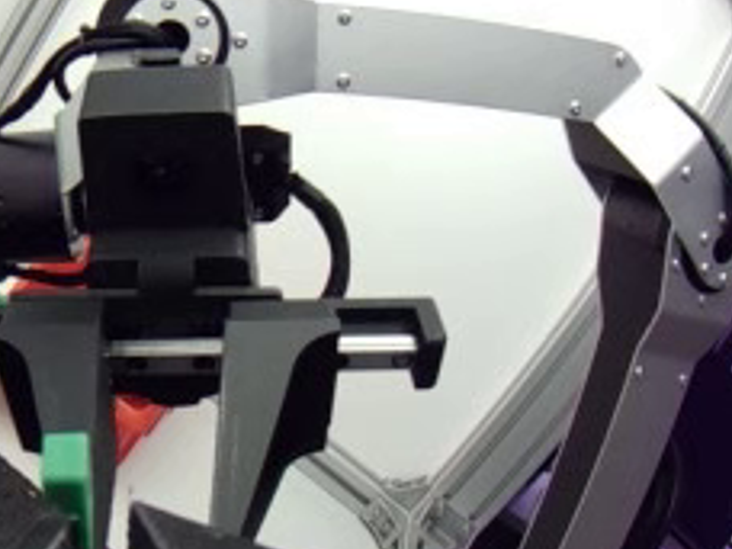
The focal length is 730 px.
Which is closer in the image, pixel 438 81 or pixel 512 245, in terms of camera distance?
pixel 438 81

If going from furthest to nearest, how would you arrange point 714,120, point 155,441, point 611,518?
point 714,120 → point 155,441 → point 611,518

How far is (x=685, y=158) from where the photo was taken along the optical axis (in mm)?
320

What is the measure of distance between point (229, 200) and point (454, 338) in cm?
61.8

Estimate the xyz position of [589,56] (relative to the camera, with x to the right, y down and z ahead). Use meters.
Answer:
(0.111, -0.100, 0.324)

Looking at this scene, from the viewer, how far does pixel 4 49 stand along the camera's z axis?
2.525 ft

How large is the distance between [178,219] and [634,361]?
0.24 metres

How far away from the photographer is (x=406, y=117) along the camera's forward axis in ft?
2.57

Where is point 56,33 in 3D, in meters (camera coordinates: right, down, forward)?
(-0.358, -0.302, 0.796)

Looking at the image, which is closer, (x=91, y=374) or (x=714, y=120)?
(x=91, y=374)

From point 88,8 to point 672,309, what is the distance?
2.429ft

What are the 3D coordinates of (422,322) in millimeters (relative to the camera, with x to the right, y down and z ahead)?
(17, 14, 221)

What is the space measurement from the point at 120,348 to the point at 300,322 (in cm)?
5.6

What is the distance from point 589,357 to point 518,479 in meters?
0.15

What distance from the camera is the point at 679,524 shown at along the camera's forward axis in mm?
1821

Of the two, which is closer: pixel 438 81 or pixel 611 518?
pixel 438 81

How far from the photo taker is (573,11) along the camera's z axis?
75.7 cm

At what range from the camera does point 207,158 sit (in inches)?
7.68

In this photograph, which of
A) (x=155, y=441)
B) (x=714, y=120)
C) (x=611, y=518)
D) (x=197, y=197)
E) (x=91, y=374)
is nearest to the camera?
(x=91, y=374)

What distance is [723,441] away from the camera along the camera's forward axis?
1.79m

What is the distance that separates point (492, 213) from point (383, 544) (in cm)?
36.9

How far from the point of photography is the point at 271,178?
0.953 feet

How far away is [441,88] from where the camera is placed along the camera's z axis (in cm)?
31.6
